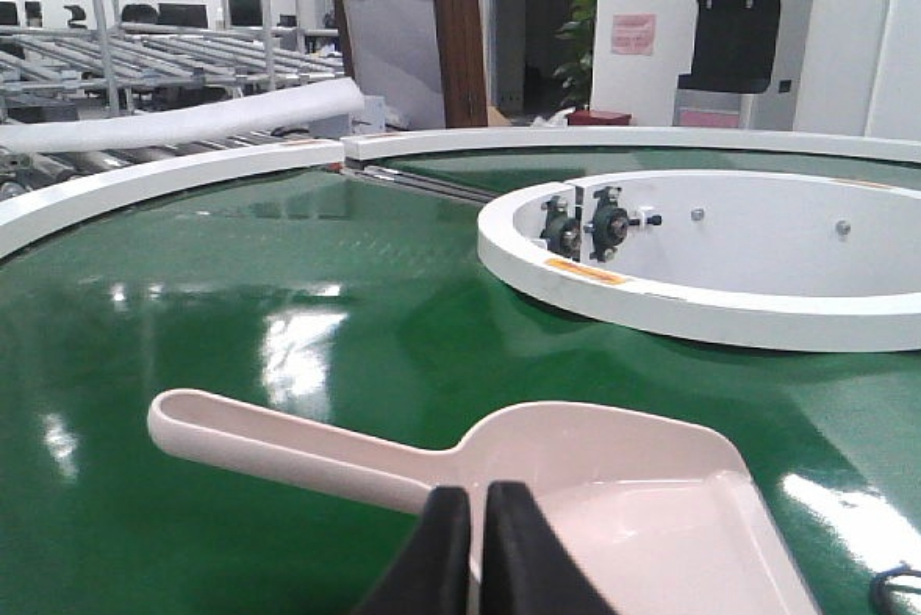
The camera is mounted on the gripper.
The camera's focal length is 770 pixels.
Along the gripper's pointing direction, the dustpan at (657, 517) lies ahead of the fingertips by 228 mm.
Compared with the fingertips, the dustpan at (657, 517) sits off to the side by 95 mm right.
